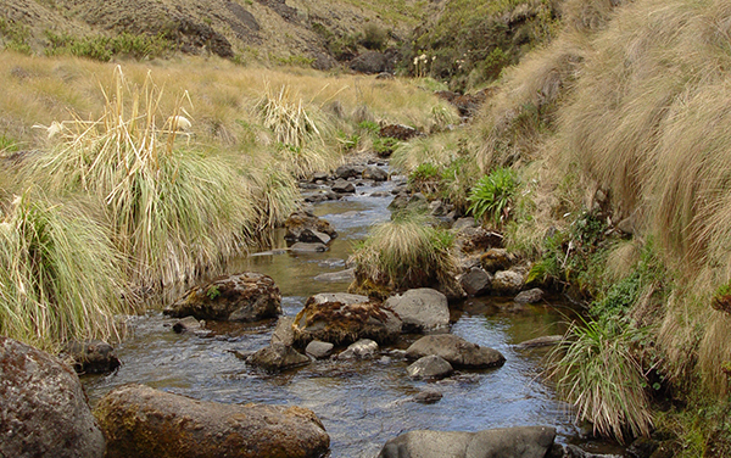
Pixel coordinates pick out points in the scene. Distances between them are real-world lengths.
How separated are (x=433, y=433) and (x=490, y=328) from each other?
224 cm

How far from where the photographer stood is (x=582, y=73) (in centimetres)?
764

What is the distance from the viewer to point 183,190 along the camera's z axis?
276 inches

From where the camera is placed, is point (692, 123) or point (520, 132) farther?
point (520, 132)

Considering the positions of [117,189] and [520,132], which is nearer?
[117,189]

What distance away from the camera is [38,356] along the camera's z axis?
3246 mm

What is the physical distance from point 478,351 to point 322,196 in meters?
7.59

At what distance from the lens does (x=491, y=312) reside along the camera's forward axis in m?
6.08

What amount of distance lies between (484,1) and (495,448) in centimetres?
3614

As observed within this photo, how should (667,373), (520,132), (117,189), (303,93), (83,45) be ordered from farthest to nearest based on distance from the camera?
(83,45) → (303,93) → (520,132) → (117,189) → (667,373)

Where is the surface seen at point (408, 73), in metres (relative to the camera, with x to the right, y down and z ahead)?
(2.75, -9.88, 39.38)

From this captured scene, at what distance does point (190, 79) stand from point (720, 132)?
1746 cm

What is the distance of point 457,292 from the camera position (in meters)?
6.49

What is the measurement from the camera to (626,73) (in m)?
6.03

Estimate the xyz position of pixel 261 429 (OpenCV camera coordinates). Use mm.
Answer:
(-584, 1123, 3471)

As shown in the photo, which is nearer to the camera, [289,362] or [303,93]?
[289,362]

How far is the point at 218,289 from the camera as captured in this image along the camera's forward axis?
6016 millimetres

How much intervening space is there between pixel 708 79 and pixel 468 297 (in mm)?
3082

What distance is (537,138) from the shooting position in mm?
9195

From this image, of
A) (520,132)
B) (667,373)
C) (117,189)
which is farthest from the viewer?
(520,132)

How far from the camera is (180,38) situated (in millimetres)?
36938

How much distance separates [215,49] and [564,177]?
35.0m

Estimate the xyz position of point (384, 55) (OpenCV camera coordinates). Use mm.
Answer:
(1515, -13924, 49656)
